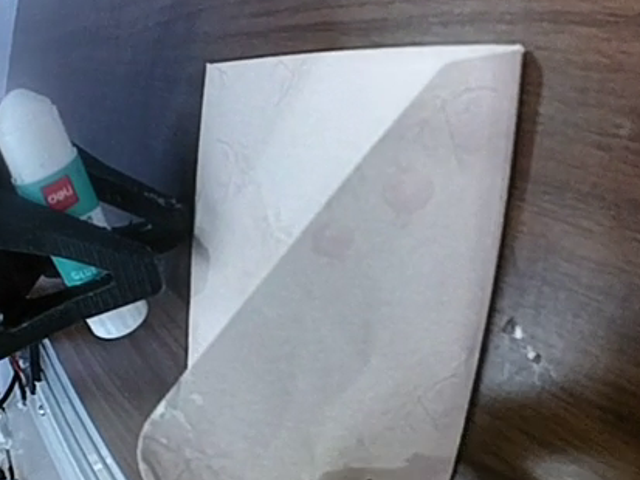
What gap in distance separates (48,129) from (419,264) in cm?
11.3

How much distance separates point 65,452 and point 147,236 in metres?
0.292

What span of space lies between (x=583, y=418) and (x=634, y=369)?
1.4 cm

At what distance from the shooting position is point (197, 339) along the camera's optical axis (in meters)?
0.181

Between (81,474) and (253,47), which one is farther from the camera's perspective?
(81,474)

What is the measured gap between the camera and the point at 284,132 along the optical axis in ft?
0.453

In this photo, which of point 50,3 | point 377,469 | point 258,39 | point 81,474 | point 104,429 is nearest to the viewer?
point 377,469

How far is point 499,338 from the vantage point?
9.5 cm

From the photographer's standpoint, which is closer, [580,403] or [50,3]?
[580,403]

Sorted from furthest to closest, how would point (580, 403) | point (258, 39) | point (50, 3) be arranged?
point (50, 3), point (258, 39), point (580, 403)

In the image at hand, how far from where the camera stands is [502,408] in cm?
9.5

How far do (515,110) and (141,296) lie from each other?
0.119 meters

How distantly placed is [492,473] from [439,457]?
12 mm

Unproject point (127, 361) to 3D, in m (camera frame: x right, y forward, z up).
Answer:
(-0.094, 0.241, -0.059)

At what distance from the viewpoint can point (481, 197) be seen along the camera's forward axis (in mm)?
93

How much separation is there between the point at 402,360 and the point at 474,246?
27mm

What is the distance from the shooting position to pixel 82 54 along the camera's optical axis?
280mm

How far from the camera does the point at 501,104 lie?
0.291 feet

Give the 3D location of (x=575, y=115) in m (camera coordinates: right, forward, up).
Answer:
(0.044, 0.081, 0.021)

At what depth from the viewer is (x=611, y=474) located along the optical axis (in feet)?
0.256

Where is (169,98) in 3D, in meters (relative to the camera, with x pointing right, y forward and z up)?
(-0.058, 0.191, 0.054)

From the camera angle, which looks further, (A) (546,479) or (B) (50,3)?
(B) (50,3)

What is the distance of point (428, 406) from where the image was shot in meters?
0.102
